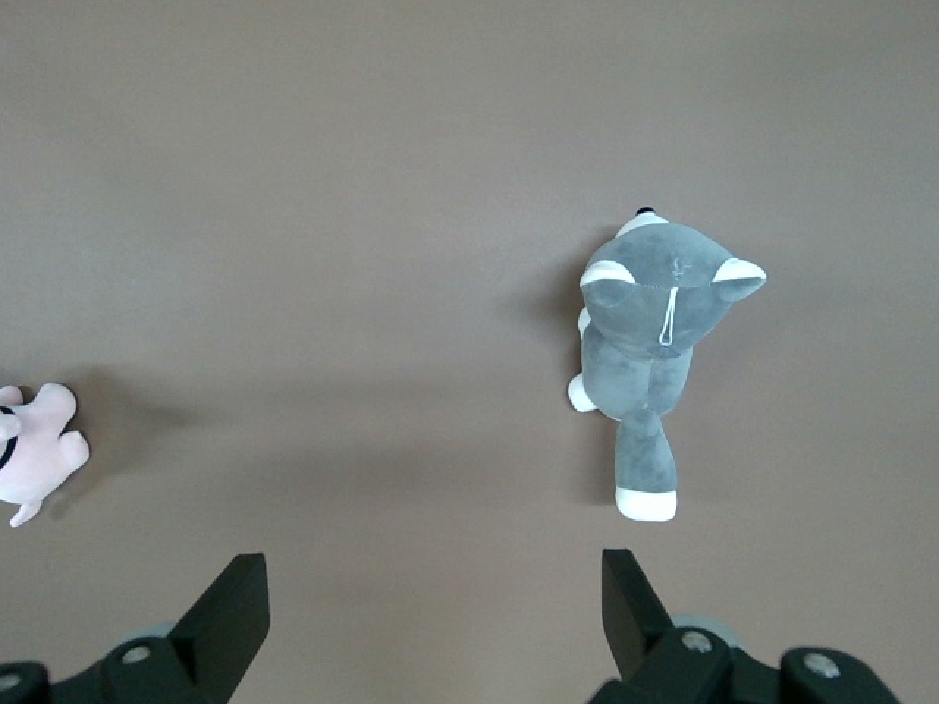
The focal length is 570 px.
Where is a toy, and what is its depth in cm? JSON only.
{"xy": [40, 455], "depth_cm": 55.7}
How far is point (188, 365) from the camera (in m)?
0.604
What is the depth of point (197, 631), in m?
0.115
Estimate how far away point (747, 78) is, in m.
0.566
